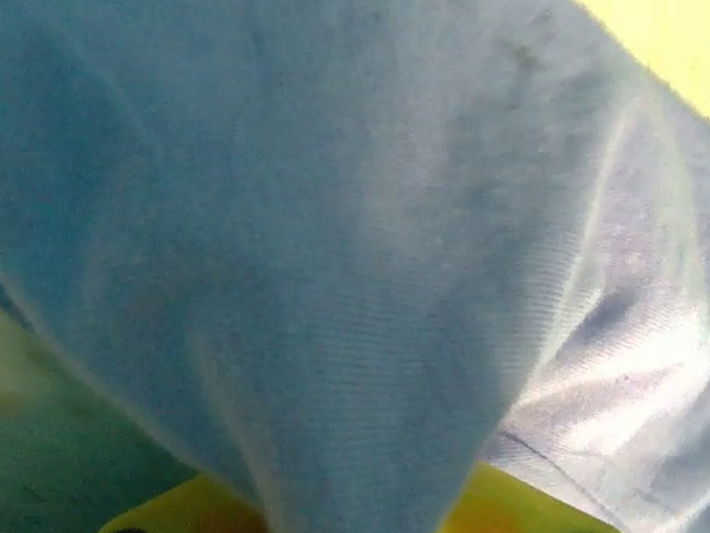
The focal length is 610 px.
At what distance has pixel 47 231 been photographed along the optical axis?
9.4 cm

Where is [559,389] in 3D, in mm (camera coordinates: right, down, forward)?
(51, 30, 153)

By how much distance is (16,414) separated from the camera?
0.106 meters

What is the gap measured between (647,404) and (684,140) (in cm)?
7.7

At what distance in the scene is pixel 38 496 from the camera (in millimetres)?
110

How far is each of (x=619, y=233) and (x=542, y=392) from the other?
0.047 metres

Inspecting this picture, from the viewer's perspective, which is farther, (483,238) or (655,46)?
(655,46)

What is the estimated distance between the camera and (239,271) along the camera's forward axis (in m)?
0.097

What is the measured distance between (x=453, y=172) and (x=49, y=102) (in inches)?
3.03

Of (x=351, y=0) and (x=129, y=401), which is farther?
(x=351, y=0)

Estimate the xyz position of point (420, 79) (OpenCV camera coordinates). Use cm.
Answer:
(1.4, -3.9, 12.7)

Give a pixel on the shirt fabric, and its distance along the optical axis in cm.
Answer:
(318, 180), 11.1 cm

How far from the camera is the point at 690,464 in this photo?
0.200m

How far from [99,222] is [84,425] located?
4.0 cm

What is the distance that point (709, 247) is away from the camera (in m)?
0.188

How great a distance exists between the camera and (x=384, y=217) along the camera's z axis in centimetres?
11.5

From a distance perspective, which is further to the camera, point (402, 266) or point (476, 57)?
point (476, 57)

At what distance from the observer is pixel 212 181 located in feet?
0.332
